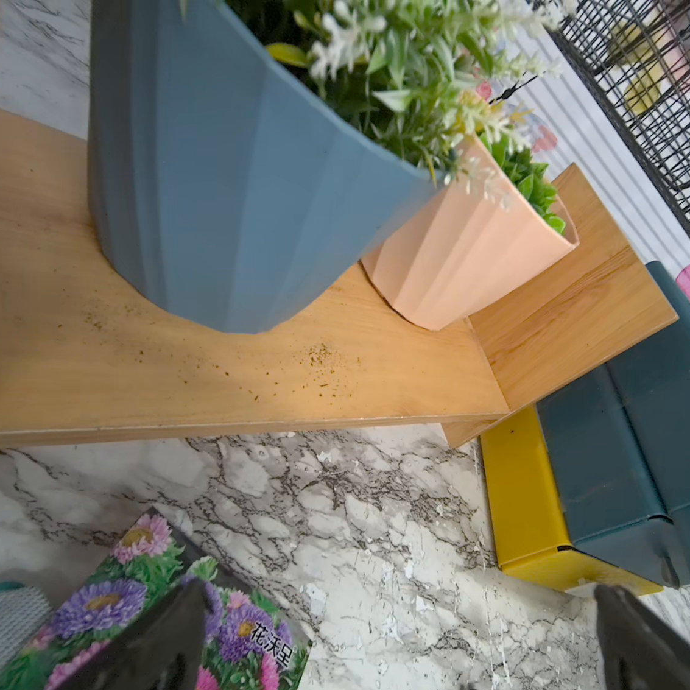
In the pointing direction, the distance still to close between the jaws and the flower seed packet near (256,648) is 0.06 metres.
The horizontal and vertical correction to target the flower seed packet near (256,648) is 0.07 metres left and 0.12 metres down.
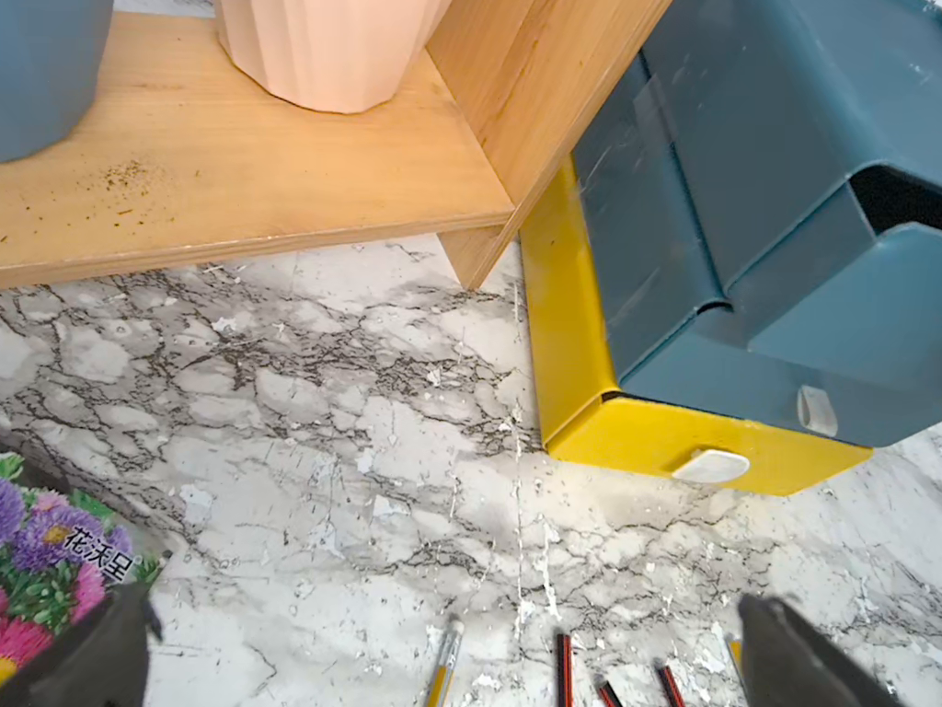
In the pointing direction, the distance still to close between the jaws and the yellow lowest drawer near (606,428) is 0.19 metres.
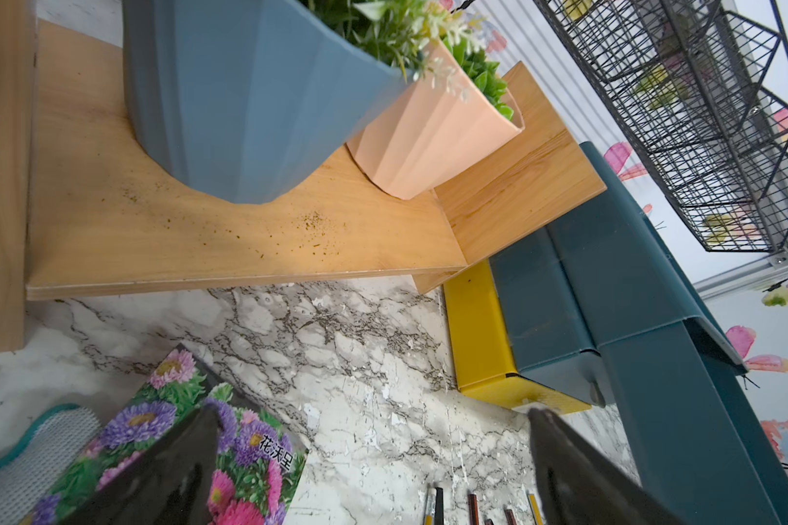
In the pointing direction, the distance still to close between the jaws and the flower seed packet near (261,453) is 0.06 metres.
